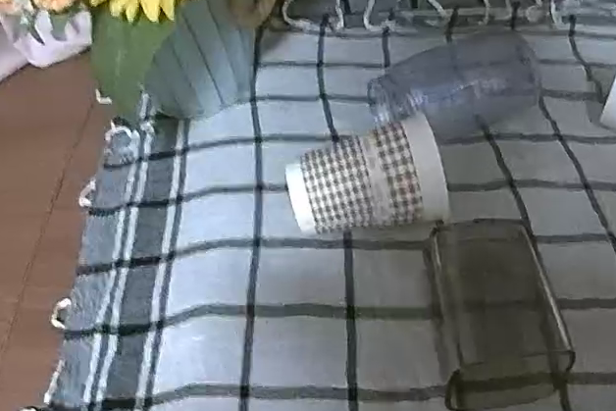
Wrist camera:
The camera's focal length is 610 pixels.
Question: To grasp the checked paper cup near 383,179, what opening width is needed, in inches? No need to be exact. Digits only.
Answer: 2

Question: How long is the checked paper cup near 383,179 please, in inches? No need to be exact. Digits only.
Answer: 4

